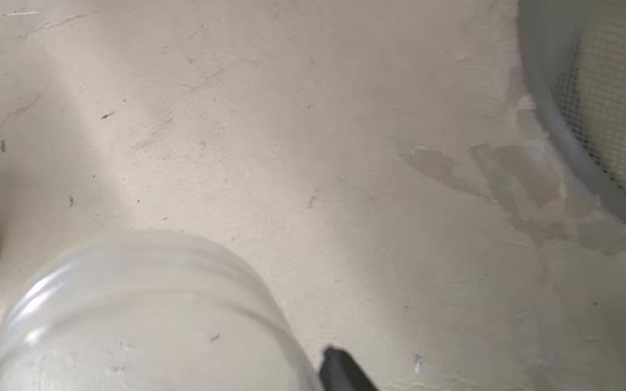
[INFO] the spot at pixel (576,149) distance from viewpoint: 28.8 cm.
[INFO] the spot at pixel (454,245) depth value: 27.8 cm.
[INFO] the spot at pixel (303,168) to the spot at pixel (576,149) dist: 12.3 cm.
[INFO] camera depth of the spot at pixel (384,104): 28.4 cm.
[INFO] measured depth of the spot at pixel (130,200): 26.4 cm.
